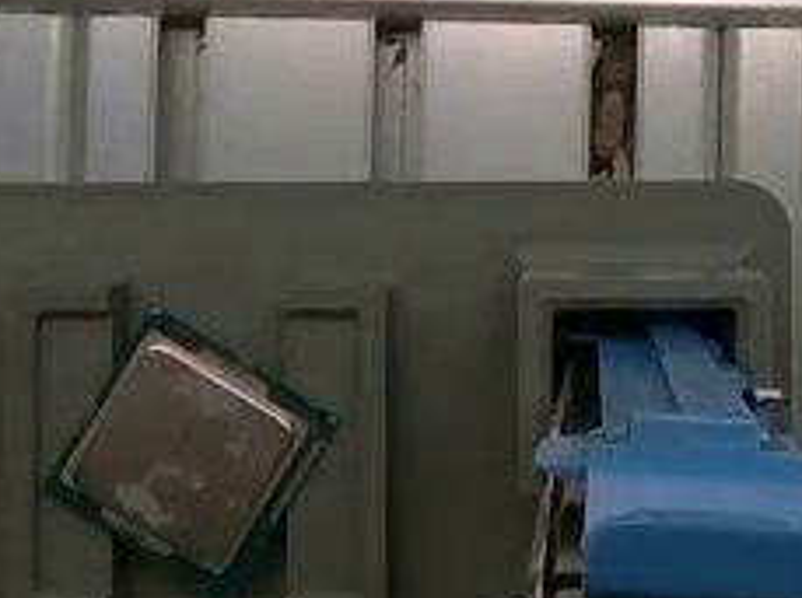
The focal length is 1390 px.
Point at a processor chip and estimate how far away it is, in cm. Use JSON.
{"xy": [194, 449], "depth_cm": 23.2}
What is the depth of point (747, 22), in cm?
25.9
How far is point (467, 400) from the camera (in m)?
0.242
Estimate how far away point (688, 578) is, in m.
0.109
